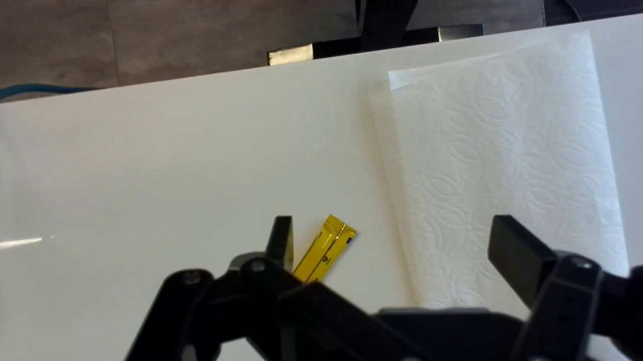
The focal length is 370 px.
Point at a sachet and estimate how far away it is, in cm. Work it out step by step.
Location: (327, 246)
Opposite edges: (311, 244), (336, 260)
Apparent span = √((336 - 311)² + (260 - 244)²) = 30 px
True span ≈ 2.6 cm
Distance from the camera = focal length · true span / apparent span = 370 · 2.6 / 30 = 32.1 cm
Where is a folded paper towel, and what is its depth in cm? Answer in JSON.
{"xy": [502, 166], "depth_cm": 30.3}
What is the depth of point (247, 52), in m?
1.23
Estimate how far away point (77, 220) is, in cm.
34.8
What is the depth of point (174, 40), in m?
1.24
